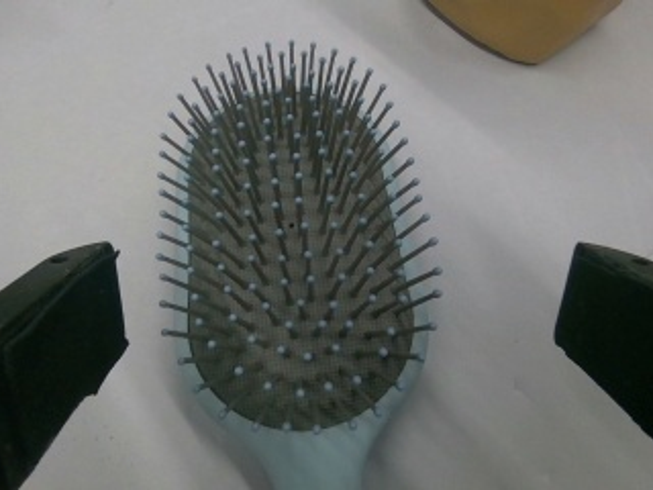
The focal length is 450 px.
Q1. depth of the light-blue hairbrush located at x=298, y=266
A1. approx. 10.3 cm

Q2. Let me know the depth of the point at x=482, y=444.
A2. approx. 12.6 cm

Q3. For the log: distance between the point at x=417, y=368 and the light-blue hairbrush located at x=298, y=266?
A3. approx. 3.9 cm

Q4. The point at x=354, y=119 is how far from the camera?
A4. approx. 12.9 cm

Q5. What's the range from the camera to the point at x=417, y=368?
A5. approx. 11.1 cm

